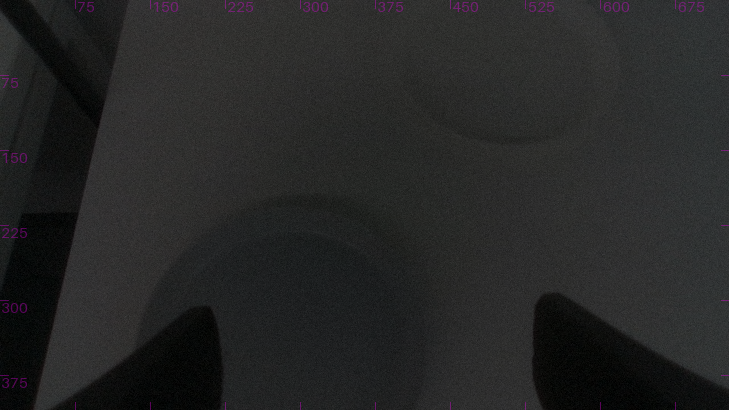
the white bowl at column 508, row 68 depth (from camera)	44.5 cm
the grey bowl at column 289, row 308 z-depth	35.4 cm
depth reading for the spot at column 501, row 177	39.9 cm
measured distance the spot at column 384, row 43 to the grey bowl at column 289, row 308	25.0 cm
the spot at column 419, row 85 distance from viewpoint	43.9 cm
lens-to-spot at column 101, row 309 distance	35.9 cm
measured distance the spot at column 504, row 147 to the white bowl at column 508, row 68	8.1 cm
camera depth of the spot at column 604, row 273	36.3 cm
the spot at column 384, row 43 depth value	46.1 cm
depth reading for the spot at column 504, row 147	41.0 cm
